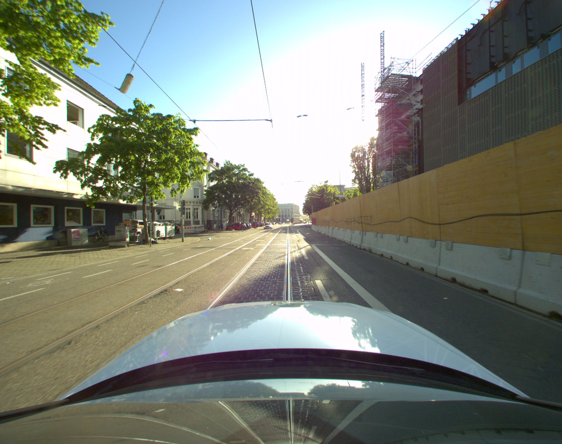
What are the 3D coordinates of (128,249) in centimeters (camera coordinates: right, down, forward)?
(-966, 174, 1298)

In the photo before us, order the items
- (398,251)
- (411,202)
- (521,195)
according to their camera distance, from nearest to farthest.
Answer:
(521,195)
(411,202)
(398,251)

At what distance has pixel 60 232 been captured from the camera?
13.9 m

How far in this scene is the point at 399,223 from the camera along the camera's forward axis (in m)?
8.07

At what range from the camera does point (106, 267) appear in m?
7.54

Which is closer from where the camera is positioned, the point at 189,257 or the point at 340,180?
the point at 189,257

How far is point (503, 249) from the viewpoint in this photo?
166 inches

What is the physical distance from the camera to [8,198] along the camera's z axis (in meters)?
11.3

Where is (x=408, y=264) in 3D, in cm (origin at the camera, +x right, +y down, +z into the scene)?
(428, 148, 726)

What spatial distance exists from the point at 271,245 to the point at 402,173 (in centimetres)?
2436

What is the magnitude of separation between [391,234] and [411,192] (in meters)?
2.23

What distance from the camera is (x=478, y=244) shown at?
478 centimetres

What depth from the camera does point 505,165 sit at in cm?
407

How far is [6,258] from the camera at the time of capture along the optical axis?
30.0ft

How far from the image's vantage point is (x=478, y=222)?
15.5 feet

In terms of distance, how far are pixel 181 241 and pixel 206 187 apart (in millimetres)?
23130

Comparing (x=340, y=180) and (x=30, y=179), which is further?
(x=340, y=180)

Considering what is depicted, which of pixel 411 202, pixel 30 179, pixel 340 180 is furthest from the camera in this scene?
pixel 340 180

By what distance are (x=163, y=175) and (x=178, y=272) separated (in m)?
13.2

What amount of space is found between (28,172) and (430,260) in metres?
20.5

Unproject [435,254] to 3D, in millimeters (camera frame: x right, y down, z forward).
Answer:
(4353, 953, 6091)

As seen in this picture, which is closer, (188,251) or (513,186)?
(513,186)

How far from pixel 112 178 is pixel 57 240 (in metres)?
5.55
